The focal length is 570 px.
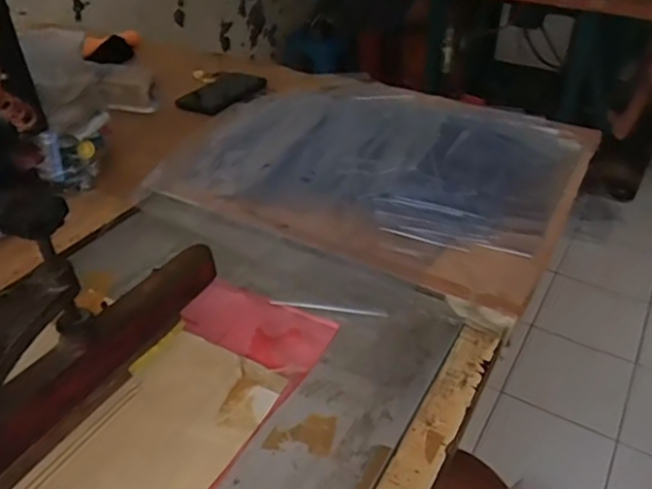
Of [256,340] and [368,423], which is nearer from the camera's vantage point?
[368,423]

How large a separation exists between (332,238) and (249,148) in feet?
0.686

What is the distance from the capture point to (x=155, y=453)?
41.5 centimetres

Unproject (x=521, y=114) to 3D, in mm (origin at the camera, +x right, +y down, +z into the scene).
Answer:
(303, -201, 879)

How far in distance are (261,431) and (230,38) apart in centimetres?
237.8

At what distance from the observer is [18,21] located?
5.716 feet

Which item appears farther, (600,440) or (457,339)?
(600,440)

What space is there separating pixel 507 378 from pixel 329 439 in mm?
1335

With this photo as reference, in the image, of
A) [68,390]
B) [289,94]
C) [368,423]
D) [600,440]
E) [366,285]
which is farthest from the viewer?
[600,440]

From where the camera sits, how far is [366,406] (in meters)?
0.451

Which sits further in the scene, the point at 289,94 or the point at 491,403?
the point at 491,403

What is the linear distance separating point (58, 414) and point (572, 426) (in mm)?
1482

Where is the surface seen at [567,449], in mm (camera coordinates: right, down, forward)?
(643, 547, 1510)

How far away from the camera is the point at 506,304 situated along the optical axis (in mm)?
540

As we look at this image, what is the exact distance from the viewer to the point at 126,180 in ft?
2.421

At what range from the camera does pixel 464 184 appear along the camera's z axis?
70.5cm

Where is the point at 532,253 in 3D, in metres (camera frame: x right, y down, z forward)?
(0.216, 0.010, 0.594)

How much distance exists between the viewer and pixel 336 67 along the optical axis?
2.802 metres

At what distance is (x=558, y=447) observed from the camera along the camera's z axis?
1513mm

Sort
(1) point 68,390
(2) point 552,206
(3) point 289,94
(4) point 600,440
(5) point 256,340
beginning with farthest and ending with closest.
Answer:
(4) point 600,440 > (3) point 289,94 > (2) point 552,206 > (5) point 256,340 > (1) point 68,390

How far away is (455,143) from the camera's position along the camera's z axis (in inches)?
31.59

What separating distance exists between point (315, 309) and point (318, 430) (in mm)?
132

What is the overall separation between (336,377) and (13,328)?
247 millimetres
